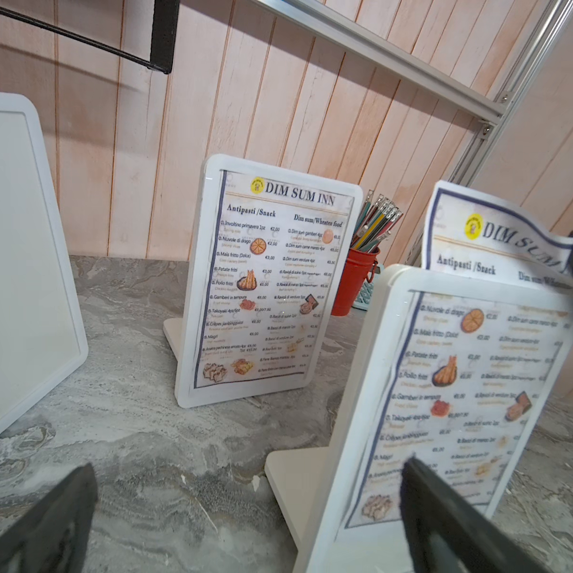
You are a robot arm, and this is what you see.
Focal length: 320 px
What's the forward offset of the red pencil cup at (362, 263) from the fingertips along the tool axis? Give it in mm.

The red pencil cup at (362, 263): 394 millimeters.

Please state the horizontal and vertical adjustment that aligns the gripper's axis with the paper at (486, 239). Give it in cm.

The sideways and vertical offset from the gripper's axis to the paper at (486, 239) is 12.8 centimeters to the right and 3.4 centimeters up.

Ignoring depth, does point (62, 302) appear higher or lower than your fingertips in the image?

Point (62, 302) is higher in the image.

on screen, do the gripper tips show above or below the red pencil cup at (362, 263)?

In the photo, the gripper tips are below the red pencil cup at (362, 263).

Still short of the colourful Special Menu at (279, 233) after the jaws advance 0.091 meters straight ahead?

yes

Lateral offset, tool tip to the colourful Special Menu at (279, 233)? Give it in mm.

Around 27 millimeters to the right.

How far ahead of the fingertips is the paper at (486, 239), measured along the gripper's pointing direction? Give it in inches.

4.0 inches in the pointing direction.

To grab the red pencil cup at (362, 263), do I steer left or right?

I'd say right.

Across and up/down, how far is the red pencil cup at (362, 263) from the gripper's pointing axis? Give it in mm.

You'd move 176 millimeters to the right and 96 millimeters down.

